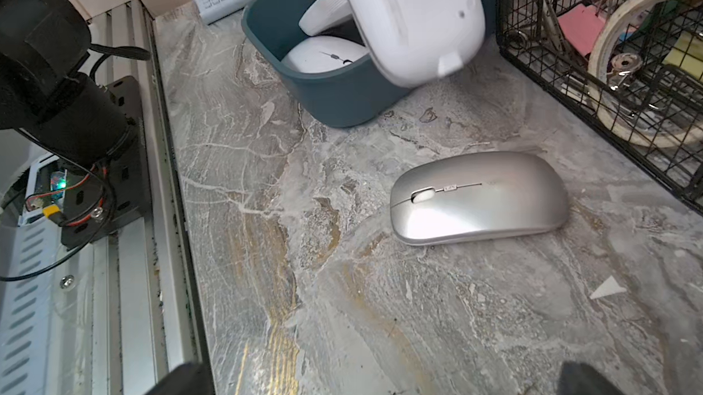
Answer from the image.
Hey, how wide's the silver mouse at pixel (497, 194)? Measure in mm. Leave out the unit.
56
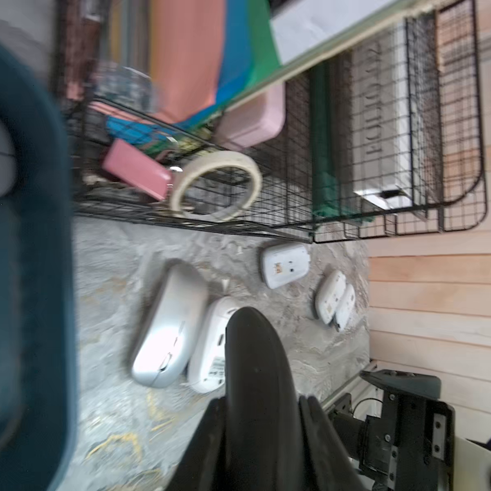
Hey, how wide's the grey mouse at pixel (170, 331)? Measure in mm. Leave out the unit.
53
